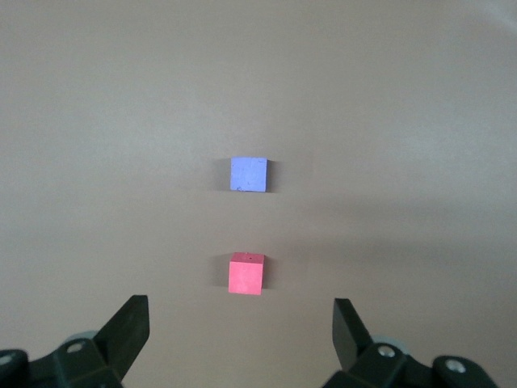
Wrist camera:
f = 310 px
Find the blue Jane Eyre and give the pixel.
I don't see the blue Jane Eyre anywhere in the frame.
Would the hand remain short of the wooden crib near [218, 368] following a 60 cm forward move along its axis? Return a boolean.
I can't spot any wooden crib.
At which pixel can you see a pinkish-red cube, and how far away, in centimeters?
[246, 273], 56.7 cm
